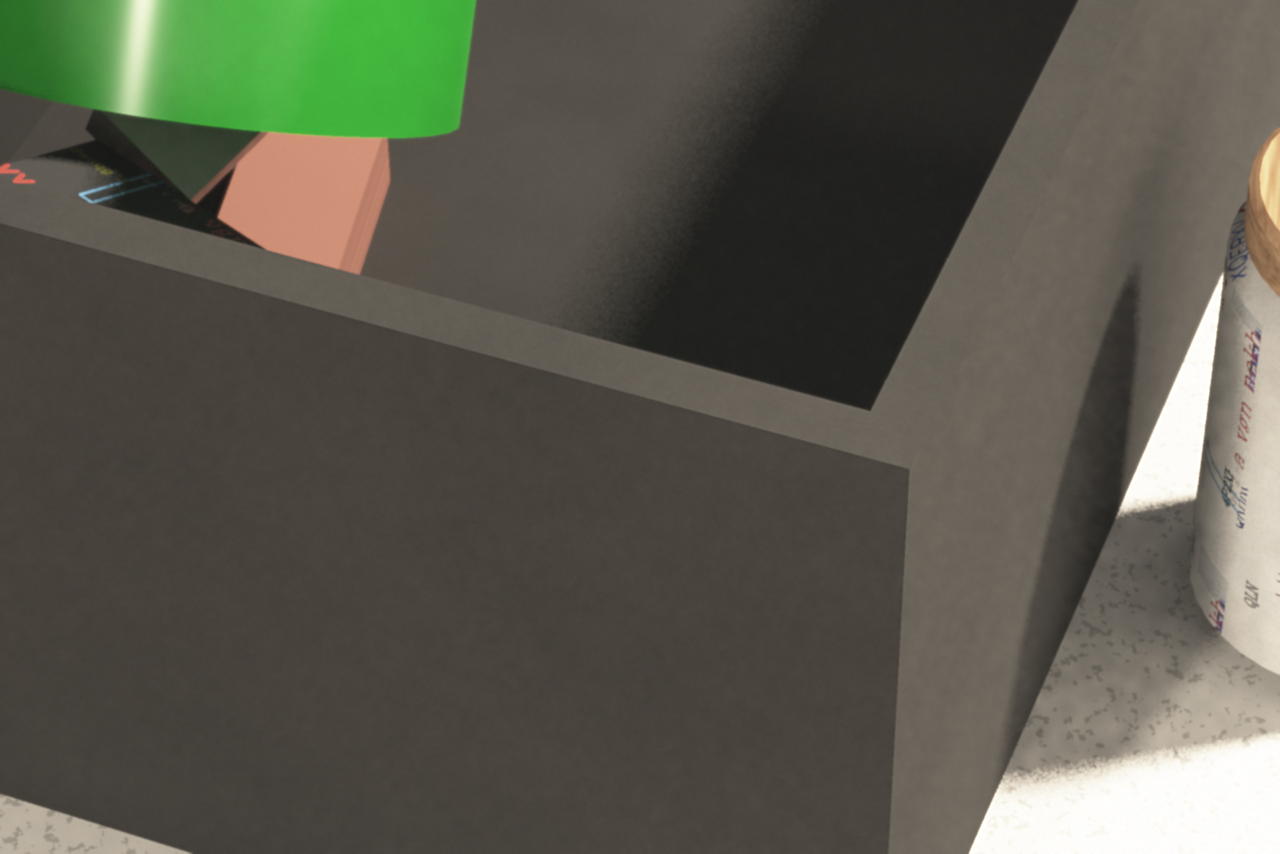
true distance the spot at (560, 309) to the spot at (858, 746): 24 centimeters
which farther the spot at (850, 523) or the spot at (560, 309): The spot at (560, 309)
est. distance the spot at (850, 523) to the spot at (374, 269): 29 centimeters
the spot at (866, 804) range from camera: 80 centimeters
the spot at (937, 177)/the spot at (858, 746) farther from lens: The spot at (937, 177)
